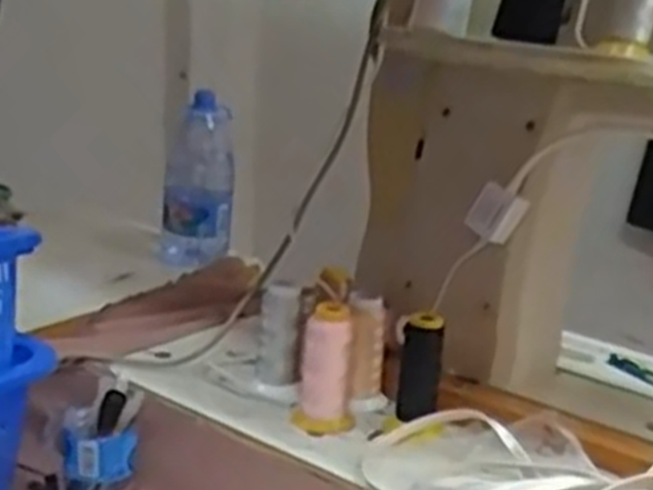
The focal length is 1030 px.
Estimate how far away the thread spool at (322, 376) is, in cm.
101.1
